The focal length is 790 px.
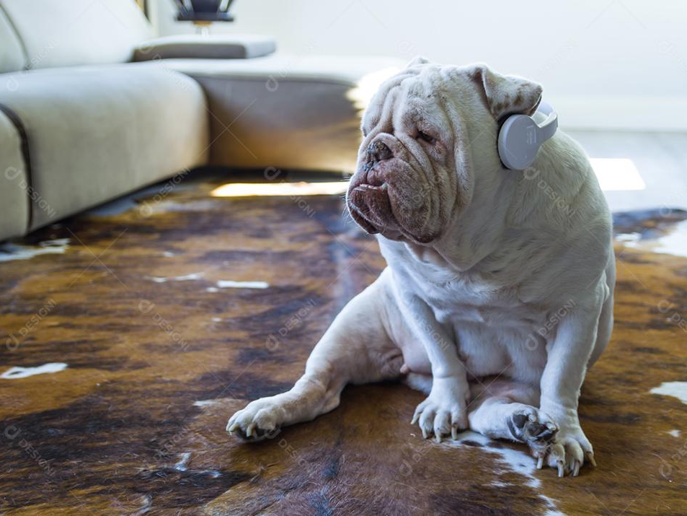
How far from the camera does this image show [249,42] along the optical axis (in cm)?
456

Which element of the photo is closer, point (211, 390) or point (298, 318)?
point (211, 390)

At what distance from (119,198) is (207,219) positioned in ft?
1.95

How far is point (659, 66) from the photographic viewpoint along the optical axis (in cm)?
553

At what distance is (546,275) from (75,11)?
353cm

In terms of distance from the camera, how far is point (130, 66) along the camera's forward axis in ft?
13.0

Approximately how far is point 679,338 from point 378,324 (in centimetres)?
85

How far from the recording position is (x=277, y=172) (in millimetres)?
4155

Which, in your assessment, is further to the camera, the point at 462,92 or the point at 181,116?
the point at 181,116

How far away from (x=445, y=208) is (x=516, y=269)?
0.18m

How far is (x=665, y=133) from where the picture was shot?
540 centimetres

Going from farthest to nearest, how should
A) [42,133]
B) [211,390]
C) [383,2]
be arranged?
1. [383,2]
2. [42,133]
3. [211,390]

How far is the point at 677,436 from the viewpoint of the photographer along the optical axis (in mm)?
1521

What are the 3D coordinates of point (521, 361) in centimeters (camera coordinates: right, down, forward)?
(34, 20, 151)

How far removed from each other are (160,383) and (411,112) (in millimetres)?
863

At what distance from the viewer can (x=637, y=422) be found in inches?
62.0

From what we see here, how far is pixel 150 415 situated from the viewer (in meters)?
1.61

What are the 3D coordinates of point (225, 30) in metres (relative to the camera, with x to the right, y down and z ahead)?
(-0.90, -1.73, 6.04)

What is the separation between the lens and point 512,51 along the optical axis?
5.69 m

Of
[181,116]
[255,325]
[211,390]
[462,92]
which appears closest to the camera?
[462,92]

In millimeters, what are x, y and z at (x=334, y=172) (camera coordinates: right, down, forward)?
(-44, -434, 4040)

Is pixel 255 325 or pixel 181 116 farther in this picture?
pixel 181 116

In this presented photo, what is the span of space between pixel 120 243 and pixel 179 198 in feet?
2.53
